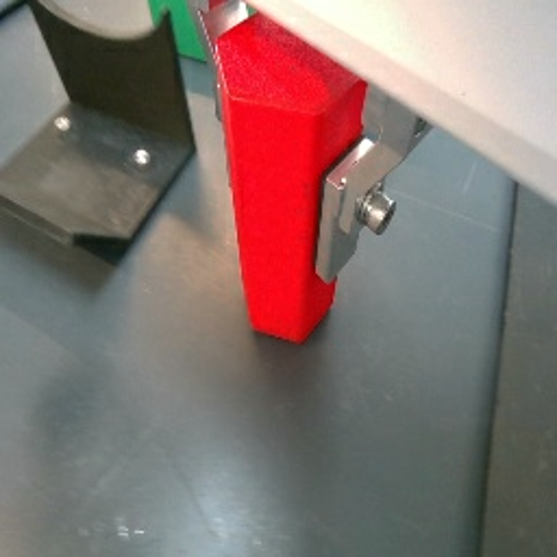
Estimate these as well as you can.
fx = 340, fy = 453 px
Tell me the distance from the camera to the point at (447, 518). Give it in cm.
about 13.9 cm
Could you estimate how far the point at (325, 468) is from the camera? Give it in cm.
about 15.0 cm
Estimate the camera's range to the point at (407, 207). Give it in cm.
about 21.7 cm
